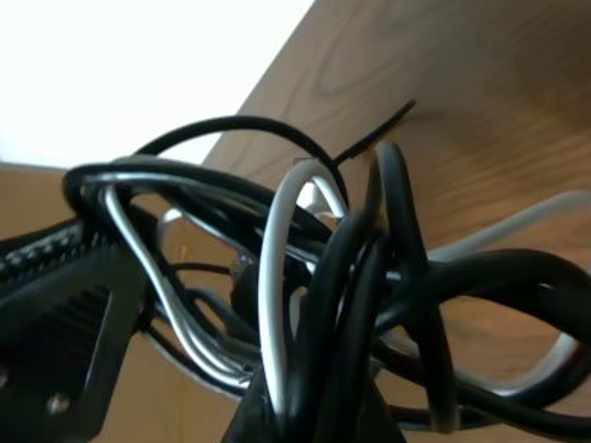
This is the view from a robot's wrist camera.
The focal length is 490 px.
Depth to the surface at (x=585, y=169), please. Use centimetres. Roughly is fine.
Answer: Looks like 22 centimetres.
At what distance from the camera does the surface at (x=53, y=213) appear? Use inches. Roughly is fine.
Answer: Estimated at 37 inches.
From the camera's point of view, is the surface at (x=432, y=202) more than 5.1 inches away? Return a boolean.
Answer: true
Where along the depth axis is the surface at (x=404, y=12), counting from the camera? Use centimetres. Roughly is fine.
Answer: 36 centimetres, roughly.
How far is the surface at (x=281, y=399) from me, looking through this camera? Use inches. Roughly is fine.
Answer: About 3 inches.
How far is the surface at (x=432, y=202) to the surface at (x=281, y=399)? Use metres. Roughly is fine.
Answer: I get 0.26 metres.
